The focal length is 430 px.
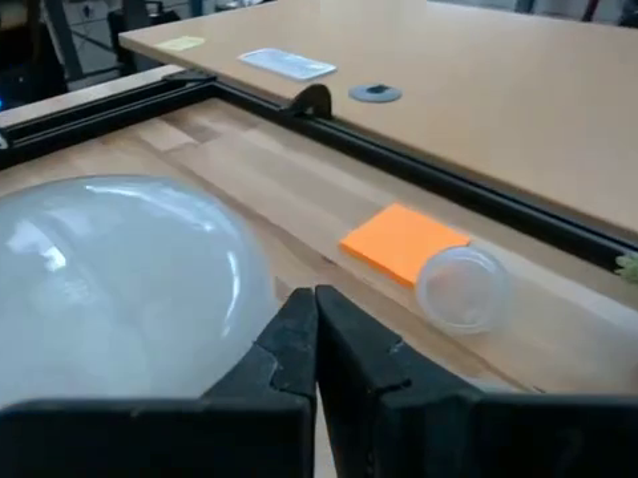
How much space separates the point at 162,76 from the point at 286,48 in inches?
11.45

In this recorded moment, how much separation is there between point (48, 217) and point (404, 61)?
0.749 meters

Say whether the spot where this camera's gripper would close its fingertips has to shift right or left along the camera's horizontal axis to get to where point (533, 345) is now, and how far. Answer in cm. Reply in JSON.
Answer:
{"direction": "right", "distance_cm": 13.6}

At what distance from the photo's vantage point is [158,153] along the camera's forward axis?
486mm

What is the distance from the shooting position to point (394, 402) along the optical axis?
0.058 metres

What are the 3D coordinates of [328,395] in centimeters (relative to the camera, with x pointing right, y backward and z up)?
(0.2, -9.0, -3.2)

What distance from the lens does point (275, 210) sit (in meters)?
0.401

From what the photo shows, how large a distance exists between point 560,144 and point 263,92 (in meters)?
0.403

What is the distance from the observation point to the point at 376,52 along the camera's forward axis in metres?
0.807

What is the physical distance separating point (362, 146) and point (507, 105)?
267 millimetres

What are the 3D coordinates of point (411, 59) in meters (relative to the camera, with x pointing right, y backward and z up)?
(0.160, -0.777, 0.316)

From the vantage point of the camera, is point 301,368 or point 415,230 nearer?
point 301,368

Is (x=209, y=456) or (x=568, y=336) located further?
(x=568, y=336)

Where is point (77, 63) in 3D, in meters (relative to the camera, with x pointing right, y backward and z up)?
(-1.688, -2.865, 1.235)

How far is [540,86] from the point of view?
670 mm

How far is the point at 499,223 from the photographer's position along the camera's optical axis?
0.393 m

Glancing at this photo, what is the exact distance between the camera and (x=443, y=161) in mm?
494

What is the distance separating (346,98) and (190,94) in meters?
0.222

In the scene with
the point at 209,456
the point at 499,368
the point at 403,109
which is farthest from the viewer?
the point at 403,109

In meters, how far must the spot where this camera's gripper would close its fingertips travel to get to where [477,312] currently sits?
0.202

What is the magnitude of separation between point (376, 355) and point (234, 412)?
4.0 cm

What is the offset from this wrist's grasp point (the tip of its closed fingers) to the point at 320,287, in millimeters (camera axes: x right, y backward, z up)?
(1, 4, 6)

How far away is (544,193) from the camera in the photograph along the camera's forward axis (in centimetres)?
44.1

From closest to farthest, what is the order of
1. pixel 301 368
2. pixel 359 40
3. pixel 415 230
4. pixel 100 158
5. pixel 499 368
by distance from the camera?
pixel 301 368 < pixel 499 368 < pixel 415 230 < pixel 100 158 < pixel 359 40

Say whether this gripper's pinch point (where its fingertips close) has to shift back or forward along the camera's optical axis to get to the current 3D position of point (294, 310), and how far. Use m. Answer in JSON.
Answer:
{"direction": "back", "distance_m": 0.020}

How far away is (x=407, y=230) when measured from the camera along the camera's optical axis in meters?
0.370
